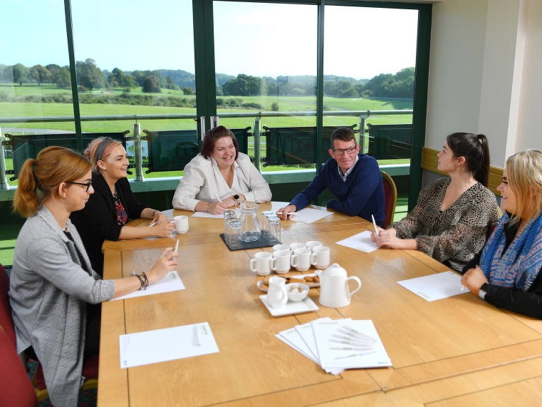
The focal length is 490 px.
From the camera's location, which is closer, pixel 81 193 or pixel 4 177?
pixel 81 193

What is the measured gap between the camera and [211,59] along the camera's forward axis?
14.4ft

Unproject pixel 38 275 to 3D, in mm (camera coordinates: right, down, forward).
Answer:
(-893, 276, 1872)

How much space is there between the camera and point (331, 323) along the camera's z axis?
1.55 m

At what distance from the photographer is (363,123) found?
509 cm

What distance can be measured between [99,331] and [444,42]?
4.23 meters

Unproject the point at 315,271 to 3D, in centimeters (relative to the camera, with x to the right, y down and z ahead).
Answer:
(18, 27, 192)

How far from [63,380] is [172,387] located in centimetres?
76

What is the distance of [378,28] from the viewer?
15.8ft

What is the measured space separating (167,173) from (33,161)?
281 cm

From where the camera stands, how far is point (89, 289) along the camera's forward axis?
1.79 metres

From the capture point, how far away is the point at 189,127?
14.9 ft

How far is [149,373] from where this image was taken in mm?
1323

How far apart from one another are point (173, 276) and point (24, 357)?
638 millimetres

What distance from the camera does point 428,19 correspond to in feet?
16.1

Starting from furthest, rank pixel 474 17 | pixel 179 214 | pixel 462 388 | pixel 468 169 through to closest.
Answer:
pixel 474 17, pixel 179 214, pixel 468 169, pixel 462 388

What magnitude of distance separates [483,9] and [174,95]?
281 centimetres

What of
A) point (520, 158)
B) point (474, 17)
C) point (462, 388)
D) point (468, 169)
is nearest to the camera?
point (462, 388)

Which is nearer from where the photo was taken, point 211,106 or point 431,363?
point 431,363

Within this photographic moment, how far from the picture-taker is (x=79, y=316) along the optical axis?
1.93 metres

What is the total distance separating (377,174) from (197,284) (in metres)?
1.68

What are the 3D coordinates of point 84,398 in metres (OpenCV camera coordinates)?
(-0.94, 0.97, 2.45)

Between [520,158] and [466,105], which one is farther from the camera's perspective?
[466,105]
